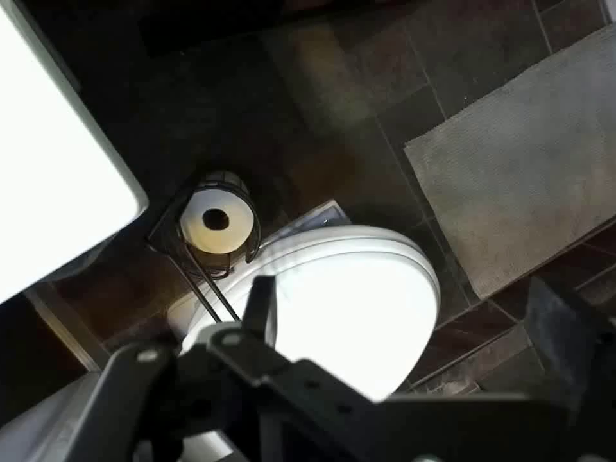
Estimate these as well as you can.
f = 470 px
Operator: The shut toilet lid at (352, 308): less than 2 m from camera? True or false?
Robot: true
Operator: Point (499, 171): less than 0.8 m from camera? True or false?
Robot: false
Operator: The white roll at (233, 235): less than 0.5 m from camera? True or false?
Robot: false
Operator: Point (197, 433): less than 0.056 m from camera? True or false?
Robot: false
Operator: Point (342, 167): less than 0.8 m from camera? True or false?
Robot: false
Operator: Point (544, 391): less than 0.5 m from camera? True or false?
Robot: false
